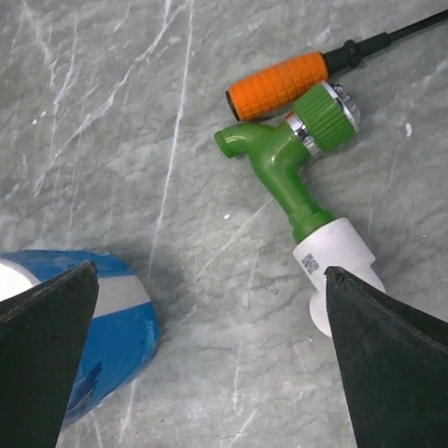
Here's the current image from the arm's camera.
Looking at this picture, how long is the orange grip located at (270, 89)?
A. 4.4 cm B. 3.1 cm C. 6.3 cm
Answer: C. 6.3 cm
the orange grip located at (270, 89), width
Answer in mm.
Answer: 24 mm
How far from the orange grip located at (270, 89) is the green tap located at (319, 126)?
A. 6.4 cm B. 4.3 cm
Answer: B. 4.3 cm
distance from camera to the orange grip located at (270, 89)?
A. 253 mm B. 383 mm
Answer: A. 253 mm
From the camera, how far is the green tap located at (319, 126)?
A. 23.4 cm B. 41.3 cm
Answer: A. 23.4 cm
